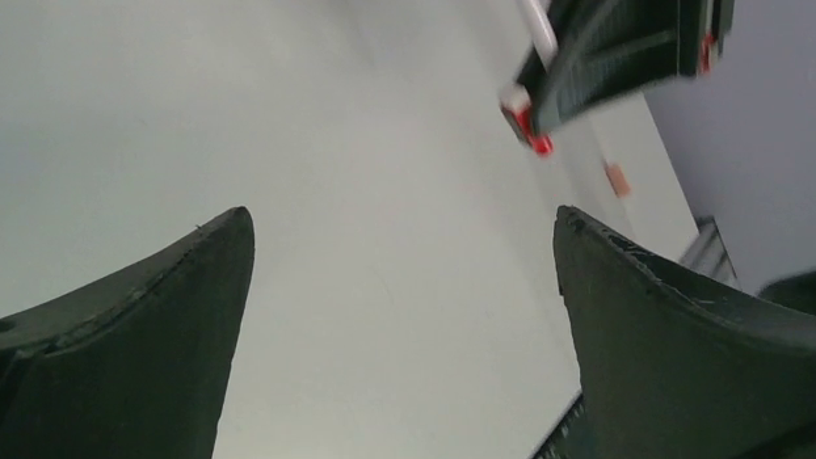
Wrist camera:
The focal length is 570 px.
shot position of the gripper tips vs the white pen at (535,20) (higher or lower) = lower
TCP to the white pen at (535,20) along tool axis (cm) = 11.0
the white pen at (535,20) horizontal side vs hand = right
